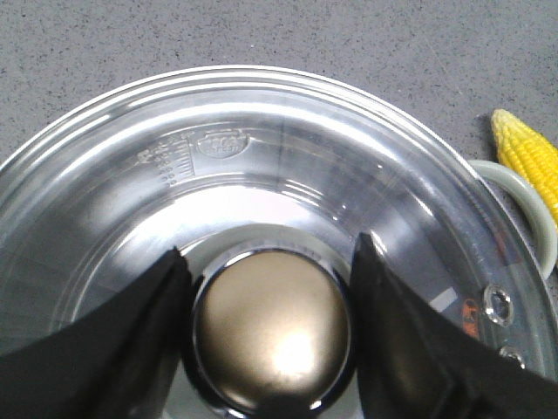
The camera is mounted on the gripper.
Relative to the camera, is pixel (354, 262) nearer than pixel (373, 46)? Yes.
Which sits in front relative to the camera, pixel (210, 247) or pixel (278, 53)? Pixel (210, 247).
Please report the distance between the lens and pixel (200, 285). 10.9 cm.
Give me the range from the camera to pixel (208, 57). 37.2 cm.
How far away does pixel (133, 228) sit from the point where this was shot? 22.8 cm.
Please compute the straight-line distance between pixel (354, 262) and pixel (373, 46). 32.1 cm.
